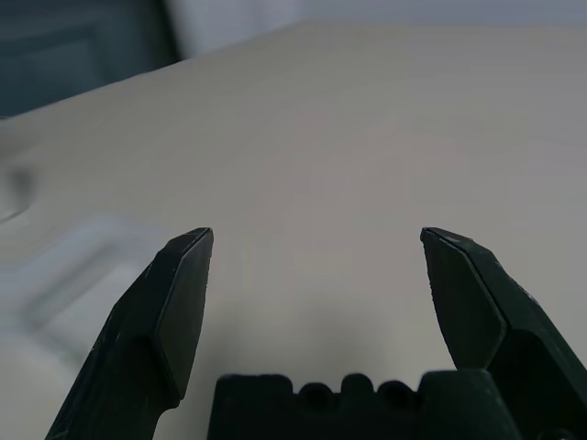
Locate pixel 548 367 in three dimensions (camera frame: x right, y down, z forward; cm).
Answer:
(4.9, 2.8, 6.8)

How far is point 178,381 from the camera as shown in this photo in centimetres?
8.6

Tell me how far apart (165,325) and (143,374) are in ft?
0.035

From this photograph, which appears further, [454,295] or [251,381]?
[454,295]

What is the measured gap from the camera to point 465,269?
9.3cm

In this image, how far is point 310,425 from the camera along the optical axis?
5.4 cm

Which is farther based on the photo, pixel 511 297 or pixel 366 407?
pixel 511 297

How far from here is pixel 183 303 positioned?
3.69 inches

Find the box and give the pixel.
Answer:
(73, 267)

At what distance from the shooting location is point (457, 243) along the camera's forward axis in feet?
0.335

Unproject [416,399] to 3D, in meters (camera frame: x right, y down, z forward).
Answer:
(0.021, 0.030, 0.059)

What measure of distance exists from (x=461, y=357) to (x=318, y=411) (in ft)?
0.179

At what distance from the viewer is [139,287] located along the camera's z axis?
8.7cm

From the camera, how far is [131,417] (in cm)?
7.1

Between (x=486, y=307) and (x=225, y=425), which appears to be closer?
(x=225, y=425)

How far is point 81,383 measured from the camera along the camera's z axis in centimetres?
6.5

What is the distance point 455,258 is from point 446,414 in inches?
2.12
